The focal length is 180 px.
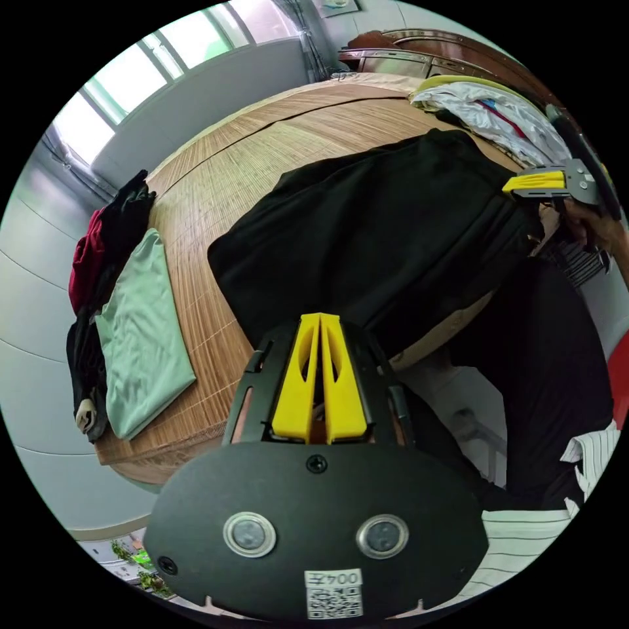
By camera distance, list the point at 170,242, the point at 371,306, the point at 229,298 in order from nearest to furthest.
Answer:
1. the point at 371,306
2. the point at 229,298
3. the point at 170,242

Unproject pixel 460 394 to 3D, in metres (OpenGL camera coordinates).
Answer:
(0.669, -0.339, -0.664)

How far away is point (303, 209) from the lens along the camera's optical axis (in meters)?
0.224

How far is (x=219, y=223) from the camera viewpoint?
0.325 metres

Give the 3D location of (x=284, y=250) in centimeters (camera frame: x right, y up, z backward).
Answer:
(-4.0, 8.6, -21.6)

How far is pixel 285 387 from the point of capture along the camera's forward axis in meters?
0.075

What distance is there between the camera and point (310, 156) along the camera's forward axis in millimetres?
337

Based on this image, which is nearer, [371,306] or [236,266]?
[371,306]

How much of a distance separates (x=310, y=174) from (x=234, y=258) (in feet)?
0.611

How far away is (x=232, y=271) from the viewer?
0.745 feet

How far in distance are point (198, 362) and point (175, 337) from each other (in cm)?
6.9

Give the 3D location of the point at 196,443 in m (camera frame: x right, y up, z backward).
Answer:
(-0.188, -0.192, -0.214)

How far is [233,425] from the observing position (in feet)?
0.200

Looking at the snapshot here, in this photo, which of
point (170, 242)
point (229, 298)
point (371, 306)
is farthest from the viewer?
point (170, 242)

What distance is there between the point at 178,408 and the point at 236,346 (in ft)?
0.537

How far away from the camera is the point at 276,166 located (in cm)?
34.9

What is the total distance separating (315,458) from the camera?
48 millimetres

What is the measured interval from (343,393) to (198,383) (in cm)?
25.7

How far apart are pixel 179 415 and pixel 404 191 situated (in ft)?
1.609

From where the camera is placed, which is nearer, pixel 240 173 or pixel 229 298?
pixel 229 298

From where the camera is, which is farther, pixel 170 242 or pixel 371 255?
pixel 170 242

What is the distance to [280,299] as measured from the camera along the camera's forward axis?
20.6 cm

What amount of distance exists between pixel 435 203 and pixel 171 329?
18.26 inches
